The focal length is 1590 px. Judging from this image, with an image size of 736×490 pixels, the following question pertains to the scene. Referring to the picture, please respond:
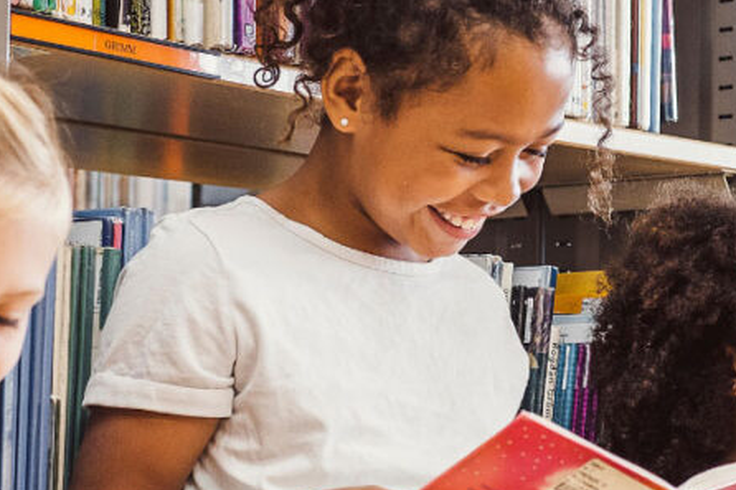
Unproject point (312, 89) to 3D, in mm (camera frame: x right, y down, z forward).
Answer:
(-45, -129, 1328)

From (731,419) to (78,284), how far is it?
2.27 ft

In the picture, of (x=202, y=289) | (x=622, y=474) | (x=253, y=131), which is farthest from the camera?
(x=253, y=131)

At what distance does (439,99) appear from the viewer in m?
1.19

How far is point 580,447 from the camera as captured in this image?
917 millimetres

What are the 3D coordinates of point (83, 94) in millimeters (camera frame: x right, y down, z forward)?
(-249, -132, 1417)

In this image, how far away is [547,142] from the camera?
125 centimetres

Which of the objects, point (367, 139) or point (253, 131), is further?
point (253, 131)

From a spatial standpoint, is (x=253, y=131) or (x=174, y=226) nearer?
(x=174, y=226)

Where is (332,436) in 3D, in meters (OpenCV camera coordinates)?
(-0.03, 0.14, 1.16)

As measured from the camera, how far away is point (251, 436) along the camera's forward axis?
1160 millimetres

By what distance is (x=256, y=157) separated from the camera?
175 centimetres

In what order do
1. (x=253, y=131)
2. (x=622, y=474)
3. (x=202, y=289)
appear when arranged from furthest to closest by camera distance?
1. (x=253, y=131)
2. (x=202, y=289)
3. (x=622, y=474)

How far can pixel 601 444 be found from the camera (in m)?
1.69

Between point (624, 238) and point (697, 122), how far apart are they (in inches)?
6.3

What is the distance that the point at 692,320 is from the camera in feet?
5.36

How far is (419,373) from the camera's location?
126 centimetres

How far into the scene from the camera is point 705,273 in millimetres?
1629

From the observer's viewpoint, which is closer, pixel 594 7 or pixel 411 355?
pixel 411 355

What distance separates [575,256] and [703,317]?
0.29 metres

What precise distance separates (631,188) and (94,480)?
90 centimetres

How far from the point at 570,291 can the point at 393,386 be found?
1.94ft

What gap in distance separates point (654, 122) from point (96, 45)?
0.73 metres
